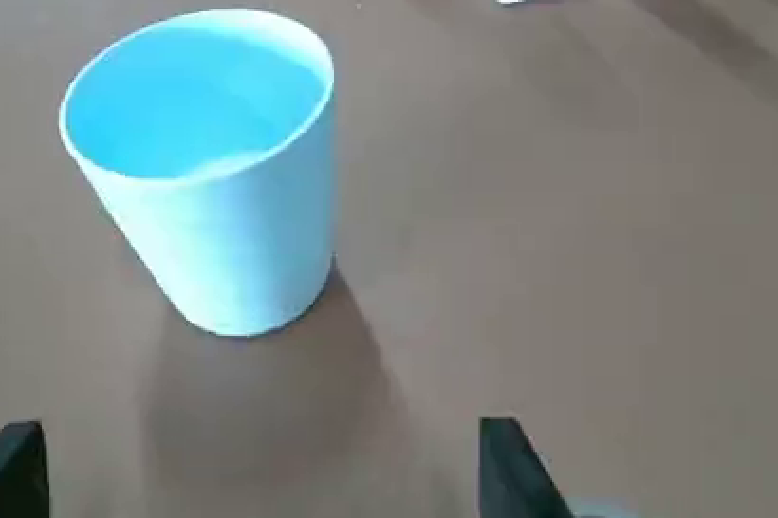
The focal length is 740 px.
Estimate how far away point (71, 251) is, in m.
0.277
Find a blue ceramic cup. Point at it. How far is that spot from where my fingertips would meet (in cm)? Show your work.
Where the fingertips would meet: at (269, 423), depth ≈ 15.6 cm
Blue ceramic cup: at (222, 183), depth ≈ 17.8 cm
Forward = object depth - fingertip depth = 17.8 - 15.6 = 2.2 cm
Right of the fingertips ≈ -1.2 cm
Down from the fingertips ≈ -5.1 cm
Total distance = sqrt(forward^2 + right^2 + down^2) = sqrt(2.2^2 + (-1.2)^2 + (-5.1)^2) = 5.7 cm
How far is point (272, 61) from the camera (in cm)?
22.7
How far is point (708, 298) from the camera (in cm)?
22.8
